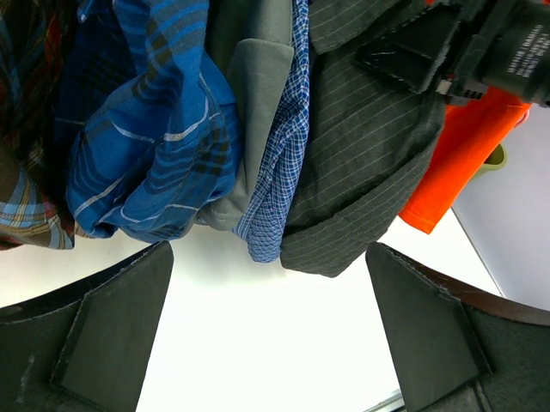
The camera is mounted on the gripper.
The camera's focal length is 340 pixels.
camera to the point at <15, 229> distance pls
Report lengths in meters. 0.234 m.
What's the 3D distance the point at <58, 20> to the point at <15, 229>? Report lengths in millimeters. 190 mm.
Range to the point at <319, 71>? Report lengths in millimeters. 299 mm.
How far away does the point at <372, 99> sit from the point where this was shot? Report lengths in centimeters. 26.9 cm.
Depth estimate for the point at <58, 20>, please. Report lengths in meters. 0.291 m.
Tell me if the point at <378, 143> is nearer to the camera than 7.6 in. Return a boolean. False
